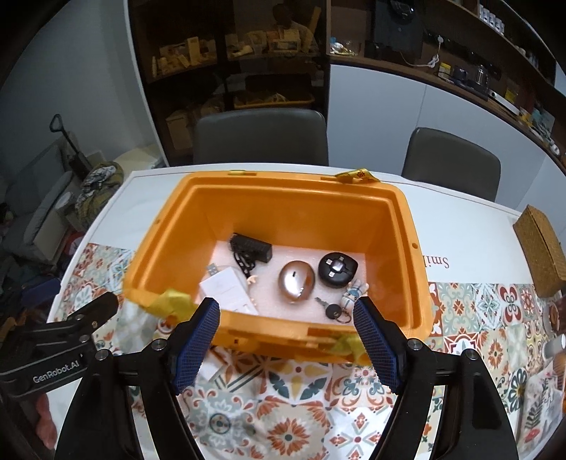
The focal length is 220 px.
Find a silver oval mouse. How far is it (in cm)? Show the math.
Pixel: (297, 275)
Edge pixels: (296, 260), (296, 300)
Span in pixels = 300 - 260 = 40 px
True span ≈ 5.6 cm
Depth = focal length · true span / span in pixels = 220 · 5.6 / 40 = 30.8 cm
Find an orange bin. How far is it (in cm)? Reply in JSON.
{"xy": [315, 211], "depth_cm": 28.7}
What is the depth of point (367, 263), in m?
0.321
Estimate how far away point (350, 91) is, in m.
0.637
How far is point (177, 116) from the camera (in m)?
0.898
